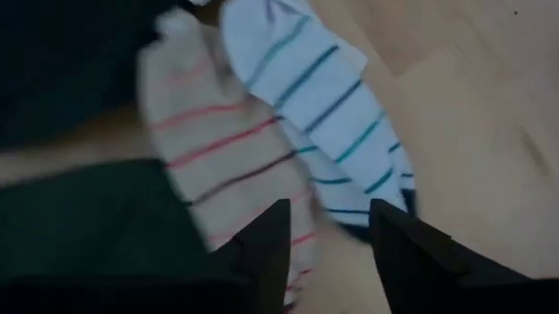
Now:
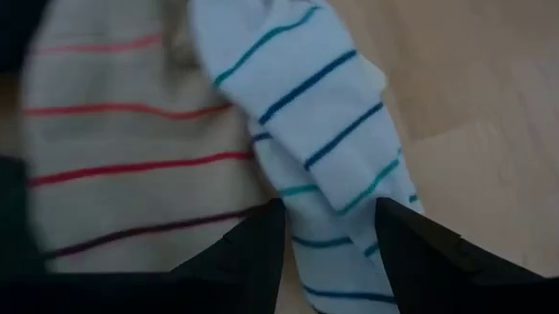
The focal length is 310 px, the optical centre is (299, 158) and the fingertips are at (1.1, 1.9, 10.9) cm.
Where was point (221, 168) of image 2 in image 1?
[266, 133]
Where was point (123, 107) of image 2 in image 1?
[200, 109]
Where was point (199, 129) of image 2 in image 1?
[247, 112]
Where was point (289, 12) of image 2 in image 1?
[286, 25]
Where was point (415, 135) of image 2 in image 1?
[396, 71]
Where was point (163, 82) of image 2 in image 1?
[217, 87]
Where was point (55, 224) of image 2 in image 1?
[187, 186]
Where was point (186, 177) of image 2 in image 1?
[247, 143]
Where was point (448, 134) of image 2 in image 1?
[420, 64]
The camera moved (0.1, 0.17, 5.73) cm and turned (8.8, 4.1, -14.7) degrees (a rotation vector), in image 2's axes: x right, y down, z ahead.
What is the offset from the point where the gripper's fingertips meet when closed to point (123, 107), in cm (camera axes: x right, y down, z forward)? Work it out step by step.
Same point in image 1: (200, 109)
Lens distortion: small
Without the rotation = (200, 109) rotated by (-8.8, -4.1, 14.7) degrees = (187, 130)
Parallax in x = 187 - 123 = 64 px
Pixels from centre = 187 - 299 = -112 px
Depth = (focal length * move right - pixels from centre * move ahead) / parallax = (310 * 0.1 - (-112) * 5.73) / 64 = (31 - (-641.76)) / 64 = 672.76 / 64 = 10.5 cm
Right of the camera = (x - centre x) * depth / focal length = (123 - 299) * 10.5 / 310 = -6.0 cm
Down from the camera = (y - centre y) * depth / focal length = (107 - 158) * 10.5 / 310 = -1.7 cm
From the fingertips = (right, down, depth) - fingertips = (-6.0, -1.7, 10.5) - (1.1, 1.9, 10.9) = (-7.1, -3.6, -0.4) cm
Between the fingers? no
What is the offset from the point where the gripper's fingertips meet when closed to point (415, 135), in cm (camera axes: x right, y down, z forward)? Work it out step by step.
Same point in image 1: (396, 71)
Lens distortion: small
Without the rotation = (396, 71) rotated by (-8.8, -4.1, 14.7) degrees = (382, 145)
Parallax in x = 382 - 415 = -33 px
Pixels from centre = 382 - 299 = 83 px
Depth = (focal length * move right - pixels from centre * move ahead) / parallax = (310 * 0.1 - 83 * 5.73) / (-33) = (31 - 475.59) / (-33) = -444.59 / (-33) = 13.5 cm
Right of the camera = (x - centre x) * depth / focal length = (415 - 299) * 13.5 / 310 = 5.1 cm
Down from the camera = (y - centre y) * depth / focal length = (135 - 158) * 13.5 / 310 = -1.0 cm
From the fingertips = (right, down, depth) - fingertips = (5.1, -1.0, 13.5) - (1.1, 1.9, 10.9) = (4.0, -2.9, 2.6) cm
Between the fingers? no
